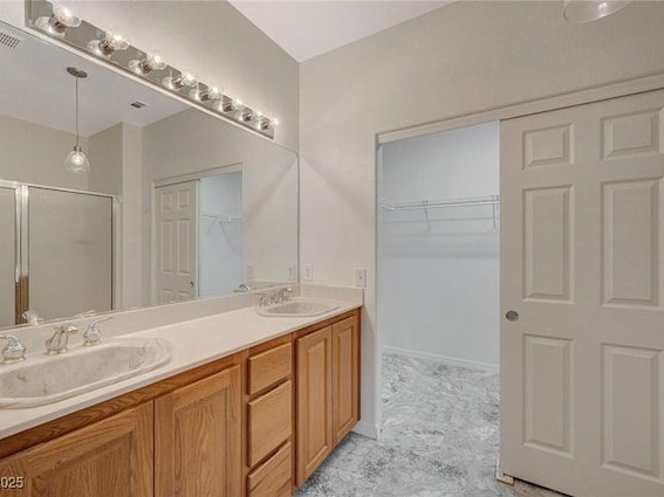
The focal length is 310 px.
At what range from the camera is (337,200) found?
7.29ft

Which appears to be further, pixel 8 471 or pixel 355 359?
pixel 355 359

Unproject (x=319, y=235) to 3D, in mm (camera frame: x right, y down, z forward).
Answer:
(-96, -95, 2307)

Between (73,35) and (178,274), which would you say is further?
(178,274)

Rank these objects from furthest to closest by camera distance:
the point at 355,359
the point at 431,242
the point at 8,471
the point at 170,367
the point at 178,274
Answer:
the point at 431,242, the point at 355,359, the point at 178,274, the point at 170,367, the point at 8,471

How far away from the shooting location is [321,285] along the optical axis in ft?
7.47

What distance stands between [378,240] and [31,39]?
187 centimetres

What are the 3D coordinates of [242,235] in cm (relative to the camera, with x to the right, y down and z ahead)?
(-59, -9, 206)

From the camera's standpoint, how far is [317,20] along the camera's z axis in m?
2.00

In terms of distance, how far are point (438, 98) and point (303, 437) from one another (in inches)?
80.6

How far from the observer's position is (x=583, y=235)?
1508mm

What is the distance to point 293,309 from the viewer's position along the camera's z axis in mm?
2123

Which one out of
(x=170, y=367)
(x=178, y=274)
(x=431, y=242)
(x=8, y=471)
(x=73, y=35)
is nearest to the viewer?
(x=8, y=471)

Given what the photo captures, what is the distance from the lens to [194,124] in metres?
1.69

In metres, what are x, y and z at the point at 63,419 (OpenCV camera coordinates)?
(-0.67, 0.43, 0.77)

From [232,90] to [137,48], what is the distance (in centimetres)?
57

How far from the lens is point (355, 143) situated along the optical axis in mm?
2154

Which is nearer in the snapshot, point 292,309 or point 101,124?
point 101,124

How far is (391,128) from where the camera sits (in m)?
2.02

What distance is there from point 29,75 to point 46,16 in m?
0.22

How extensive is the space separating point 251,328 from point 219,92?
1.32m

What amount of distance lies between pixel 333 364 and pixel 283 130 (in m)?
1.66

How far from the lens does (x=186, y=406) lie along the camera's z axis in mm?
1026
